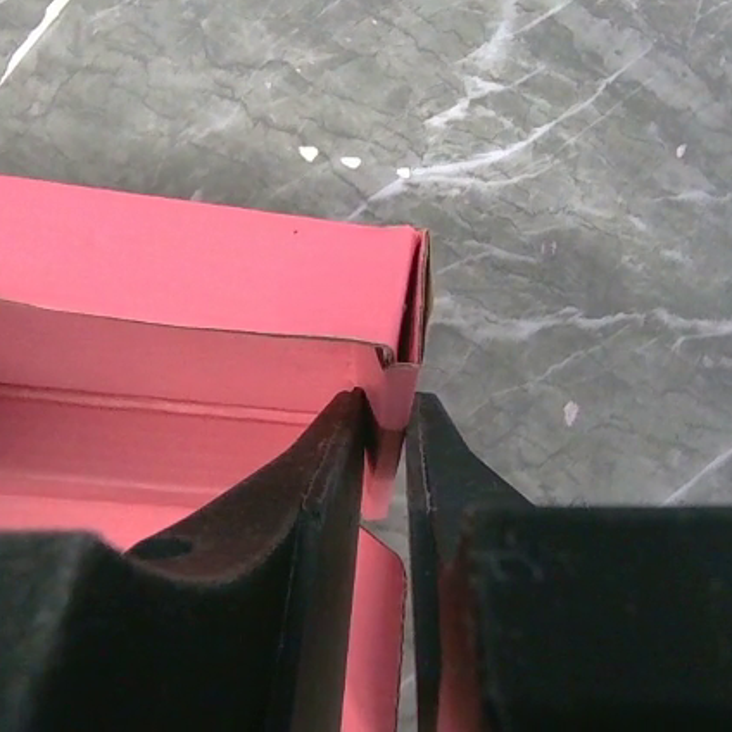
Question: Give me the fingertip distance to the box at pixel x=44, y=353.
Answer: 7.0 cm

